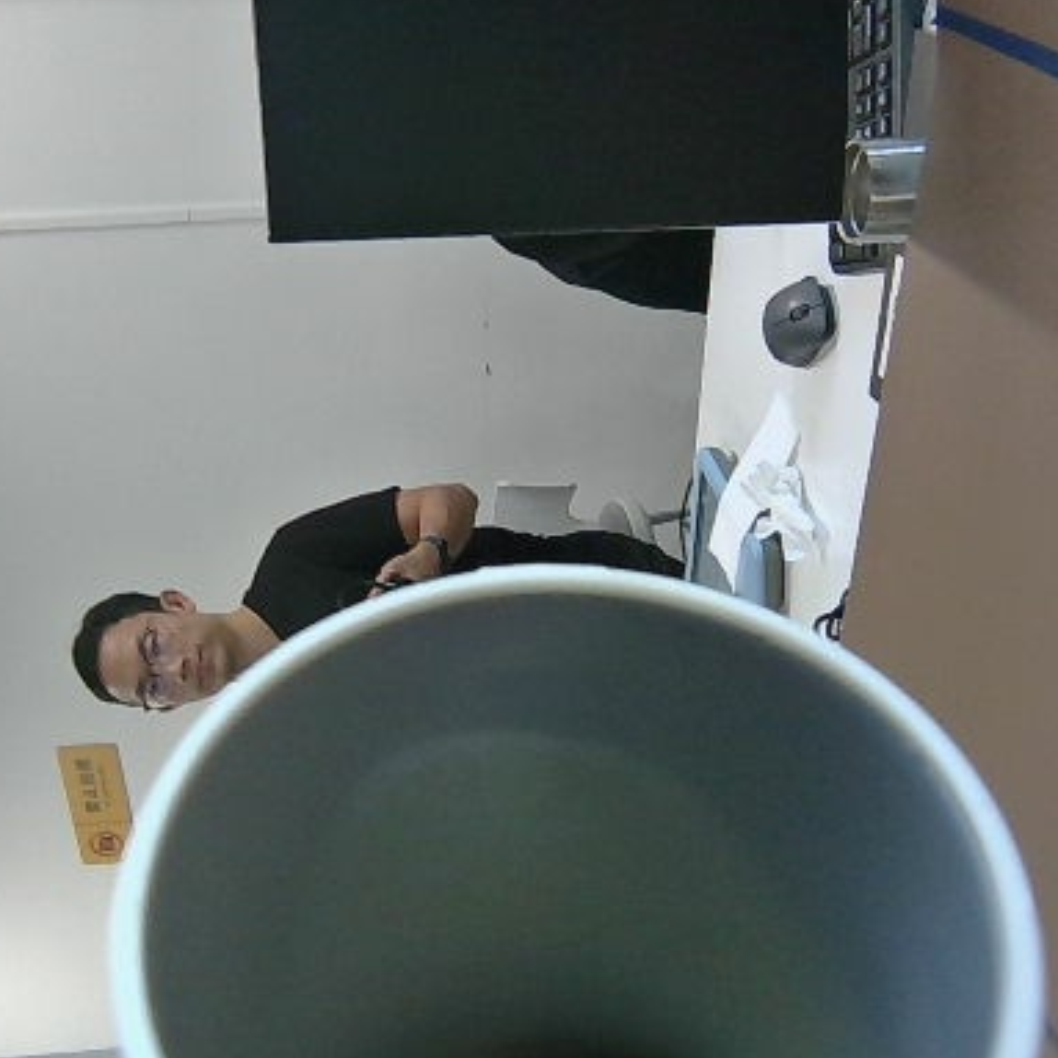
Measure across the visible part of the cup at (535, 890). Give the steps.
Real size ≈ 7.6 cm
Edges: (120, 890), (1028, 890)
Size in pixels = 1028 − 120 = 908 px
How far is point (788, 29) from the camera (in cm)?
68.7
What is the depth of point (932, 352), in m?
0.680
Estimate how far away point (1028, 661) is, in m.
0.605
